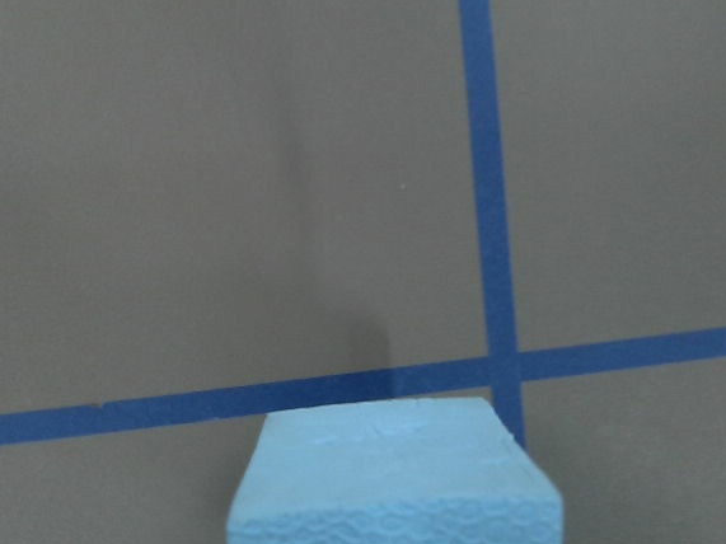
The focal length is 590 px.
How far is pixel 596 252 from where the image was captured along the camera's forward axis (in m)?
0.198

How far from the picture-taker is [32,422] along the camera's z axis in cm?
18.6

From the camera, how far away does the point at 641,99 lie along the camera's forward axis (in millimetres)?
197

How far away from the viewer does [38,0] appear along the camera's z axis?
18.0 centimetres

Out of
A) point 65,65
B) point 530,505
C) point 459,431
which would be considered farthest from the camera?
point 65,65

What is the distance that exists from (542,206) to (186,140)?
4.61 inches

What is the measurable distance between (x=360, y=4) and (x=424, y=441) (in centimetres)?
13.6

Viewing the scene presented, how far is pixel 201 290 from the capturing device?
0.619ft

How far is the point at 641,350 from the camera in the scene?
0.660 ft

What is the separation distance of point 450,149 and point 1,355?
0.158m

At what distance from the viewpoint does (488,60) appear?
0.192 meters

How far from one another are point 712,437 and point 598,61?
5.24 inches

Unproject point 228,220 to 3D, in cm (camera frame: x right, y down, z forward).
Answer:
(-4.3, -1.7, 18.8)

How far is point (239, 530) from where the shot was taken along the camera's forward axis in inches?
4.04

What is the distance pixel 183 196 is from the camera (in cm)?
18.7

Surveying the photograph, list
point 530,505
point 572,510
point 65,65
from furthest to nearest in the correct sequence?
point 572,510 > point 65,65 > point 530,505

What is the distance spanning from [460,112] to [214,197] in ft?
0.276

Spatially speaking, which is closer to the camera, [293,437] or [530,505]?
[530,505]

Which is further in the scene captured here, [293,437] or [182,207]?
[182,207]

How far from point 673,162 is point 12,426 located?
233 millimetres

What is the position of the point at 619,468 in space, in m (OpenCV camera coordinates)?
(0.087, 0.067, 0.203)

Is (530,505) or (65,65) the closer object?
(530,505)

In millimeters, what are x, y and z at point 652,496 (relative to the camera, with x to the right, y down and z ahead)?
(99, 77, 204)
